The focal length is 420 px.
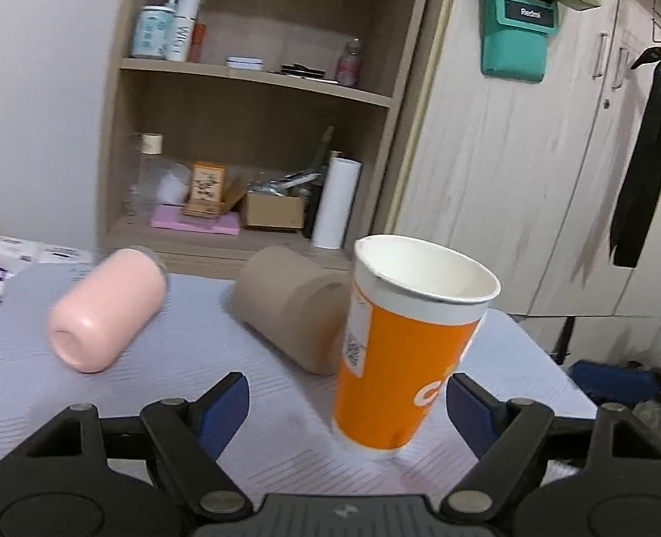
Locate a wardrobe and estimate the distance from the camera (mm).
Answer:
(564, 159), 729 mm

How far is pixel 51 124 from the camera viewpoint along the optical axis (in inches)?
33.32

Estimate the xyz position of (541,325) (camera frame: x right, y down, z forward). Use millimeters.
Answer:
(509, 135, 919)

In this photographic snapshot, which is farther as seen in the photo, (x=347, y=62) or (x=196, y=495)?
(x=347, y=62)

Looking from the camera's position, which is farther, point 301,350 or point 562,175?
point 562,175

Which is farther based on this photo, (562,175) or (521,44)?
(562,175)

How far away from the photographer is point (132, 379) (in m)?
0.277

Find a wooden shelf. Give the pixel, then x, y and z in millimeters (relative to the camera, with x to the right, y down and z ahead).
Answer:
[259,103], at (-160, -372, 889)

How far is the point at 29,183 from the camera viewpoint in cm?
89.1

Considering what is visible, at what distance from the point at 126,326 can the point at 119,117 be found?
1.675ft

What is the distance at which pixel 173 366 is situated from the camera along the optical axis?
302mm

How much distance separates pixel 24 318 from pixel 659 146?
1029mm

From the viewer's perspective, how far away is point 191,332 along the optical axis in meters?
0.348

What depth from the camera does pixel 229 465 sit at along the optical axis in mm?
232

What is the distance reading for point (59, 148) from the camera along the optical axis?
878 mm

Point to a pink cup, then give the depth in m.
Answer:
(104,309), 0.266 m

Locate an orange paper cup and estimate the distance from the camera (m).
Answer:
(398, 351), 0.220 m

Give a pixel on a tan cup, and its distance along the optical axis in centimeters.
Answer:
(290,306), 32.1 centimeters

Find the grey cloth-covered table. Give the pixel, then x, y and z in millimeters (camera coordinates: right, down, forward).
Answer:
(18, 394), at (-218, 85, 223)

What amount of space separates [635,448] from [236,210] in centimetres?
87.2

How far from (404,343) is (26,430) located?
24.1cm

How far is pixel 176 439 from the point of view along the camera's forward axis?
78mm

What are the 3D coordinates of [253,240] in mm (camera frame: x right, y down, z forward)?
(-149, -56, 805)
